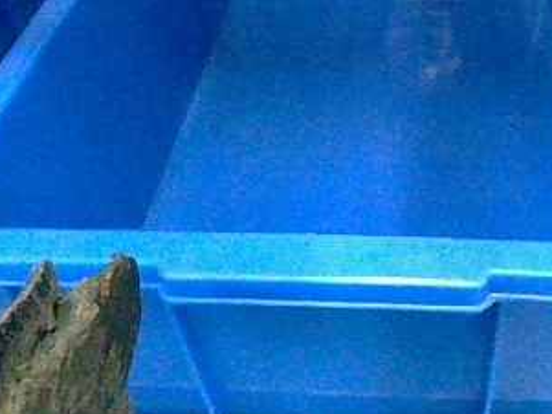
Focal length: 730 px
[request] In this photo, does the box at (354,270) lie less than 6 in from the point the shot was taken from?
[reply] no
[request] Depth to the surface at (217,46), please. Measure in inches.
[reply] approx. 26.9 in
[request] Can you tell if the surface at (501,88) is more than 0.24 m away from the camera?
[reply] yes
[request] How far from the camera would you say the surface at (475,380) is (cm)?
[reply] approx. 33.9 cm
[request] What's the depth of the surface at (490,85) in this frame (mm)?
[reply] approx. 597 mm
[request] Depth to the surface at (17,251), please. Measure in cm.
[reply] approx. 29.9 cm
